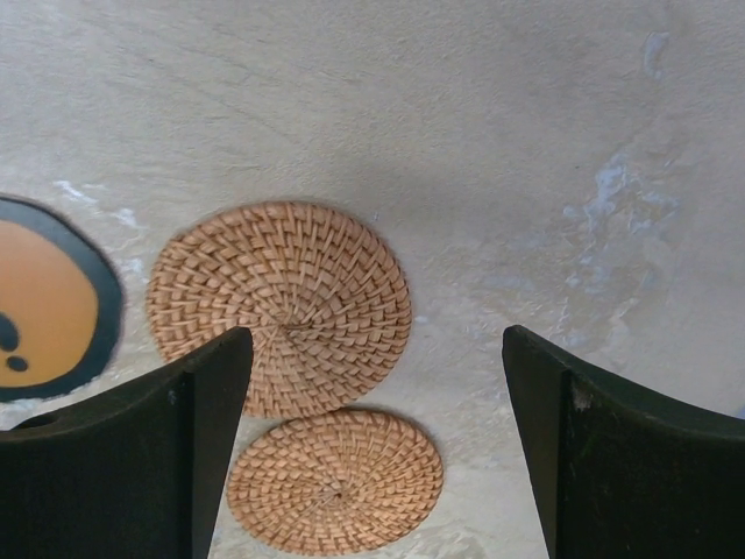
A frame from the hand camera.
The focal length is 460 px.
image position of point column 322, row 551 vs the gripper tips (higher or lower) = lower
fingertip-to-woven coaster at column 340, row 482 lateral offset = left by 19 mm
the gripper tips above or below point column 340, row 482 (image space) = above
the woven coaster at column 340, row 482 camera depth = 225 mm
